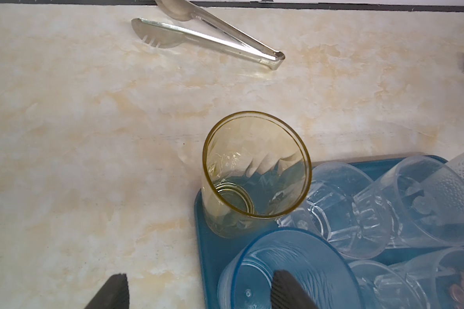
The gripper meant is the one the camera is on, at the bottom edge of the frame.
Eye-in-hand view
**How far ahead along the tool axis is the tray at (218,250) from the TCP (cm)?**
15.0 centimetres

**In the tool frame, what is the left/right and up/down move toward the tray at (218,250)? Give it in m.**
Right by 0.025 metres, then down by 0.149 metres

